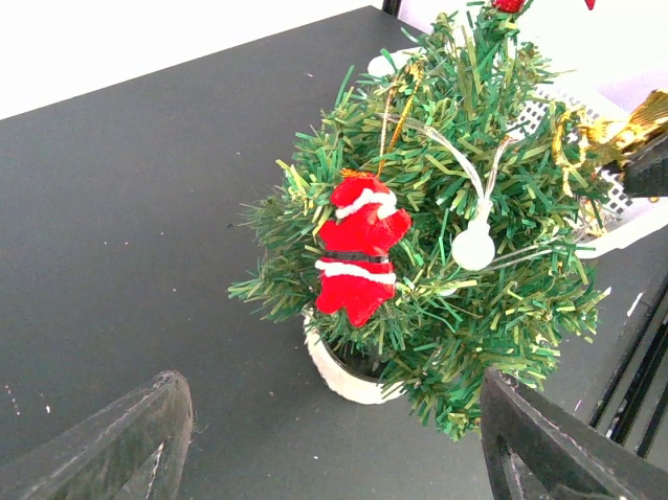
further back: the point at 157,70 or the point at 277,483 - The point at 157,70
the point at 363,25 depth - 32 inches
the point at 217,132 minus the point at 41,372 depth - 8 inches
the point at 169,342 z distance from camera - 14 inches
the point at 31,394 z distance from camera - 13 inches
